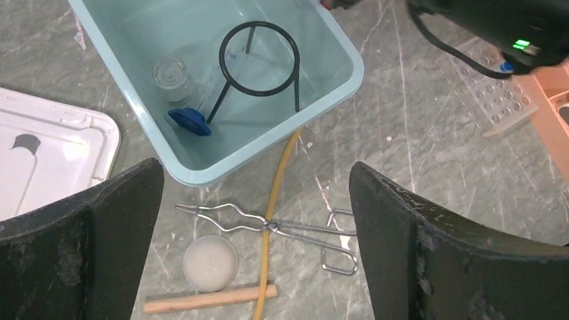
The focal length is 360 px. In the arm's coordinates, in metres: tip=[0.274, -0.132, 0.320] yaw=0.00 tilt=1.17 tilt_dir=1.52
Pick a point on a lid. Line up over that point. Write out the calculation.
Lid: at (17, 149)
Spot straight below the gripper: (233, 205)
Offset right in the picture ~ -0.263 m
Offset up in the picture ~ 0.063 m
Picture right, in the arm's axes = (cos(yaw), sin(yaw)) = (cos(0.00), sin(0.00)) = (1.000, 0.000)
Picture up, in the arm's axes = (-sin(yaw), cos(yaw)) = (0.000, 1.000)
Move = offset right * picture right + offset up * picture up = -0.263 * (1.000, 0.000) + 0.063 * (0.000, 1.000) = (-0.263, 0.063) m
New position = tip + move = (0.274, -0.132) + (-0.263, 0.063) = (0.011, -0.069) m
Distance to move = sqrt((-0.263)**2 + 0.063**2) = 0.270 m
Already lined up (within 0.02 m)? 0.270 >= 0.02, so no
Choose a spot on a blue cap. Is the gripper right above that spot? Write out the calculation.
Blue cap: at (188, 118)
Spot straight below the gripper: (233, 205)
Offset right in the picture ~ -0.056 m
Offset up in the picture ~ 0.096 m
Picture right, in the arm's axes = (cos(yaw), sin(yaw)) = (cos(0.00), sin(0.00)) = (1.000, 0.000)
Picture up, in the arm's axes = (-sin(yaw), cos(yaw)) = (0.000, 1.000)
Move = offset right * picture right + offset up * picture up = -0.056 * (1.000, 0.000) + 0.096 * (0.000, 1.000) = (-0.056, 0.096) m
New position = tip + move = (0.274, -0.132) + (-0.056, 0.096) = (0.218, -0.036) m
Distance to move = sqrt((-0.056)**2 + 0.096**2) = 0.111 m
Lined up (within 0.02 m)? 0.111 >= 0.02, so no
